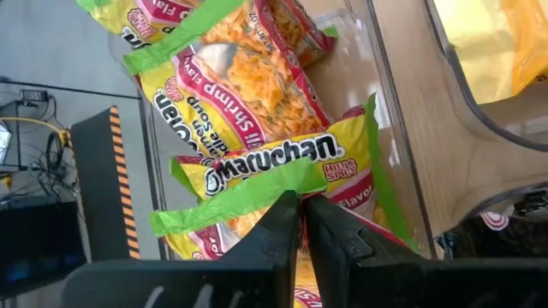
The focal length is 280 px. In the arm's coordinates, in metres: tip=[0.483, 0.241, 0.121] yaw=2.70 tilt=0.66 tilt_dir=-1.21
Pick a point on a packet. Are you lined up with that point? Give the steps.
Packet: at (229, 90)
Going straight down, the gripper lands at: (364, 192)
Offset right in the picture ≈ -0.059 m
Offset up in the picture ≈ 0.065 m
Picture right, in the arm's axes = (cos(yaw), sin(yaw)) = (cos(2.70), sin(2.70)) = (-0.904, 0.427)
Picture up, in the arm's axes = (-sin(yaw), cos(yaw)) = (-0.427, -0.904)
Move = offset right × picture right + offset up × picture up = -0.059 × (-0.904, 0.427) + 0.065 × (-0.427, -0.904) = (0.026, -0.084) m
Goal = tip + move = (0.483, 0.241) + (0.026, -0.084) = (0.509, 0.157) m
Distance to move = √(0.026² + (-0.084)²) = 0.088 m
Lined up (within 0.02 m)? 0.088 ≥ 0.02, so no
